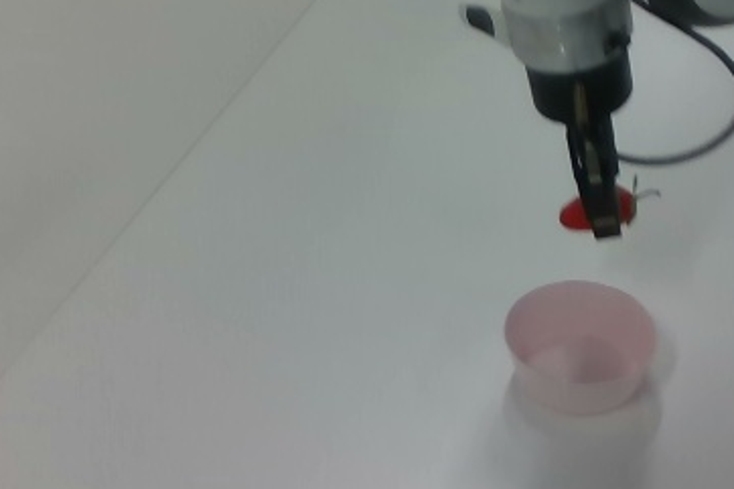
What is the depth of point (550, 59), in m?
0.846
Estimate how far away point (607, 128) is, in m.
0.915
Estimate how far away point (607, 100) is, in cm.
87.7
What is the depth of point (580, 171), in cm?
93.8
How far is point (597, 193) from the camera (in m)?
0.896
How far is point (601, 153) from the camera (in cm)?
89.8
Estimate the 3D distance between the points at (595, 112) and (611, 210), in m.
0.082
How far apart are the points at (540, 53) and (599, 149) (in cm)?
9.5
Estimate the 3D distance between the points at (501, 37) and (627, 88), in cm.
9.8
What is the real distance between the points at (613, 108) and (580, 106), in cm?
2.6
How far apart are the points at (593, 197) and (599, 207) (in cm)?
2.5
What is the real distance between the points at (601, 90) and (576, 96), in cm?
1.7
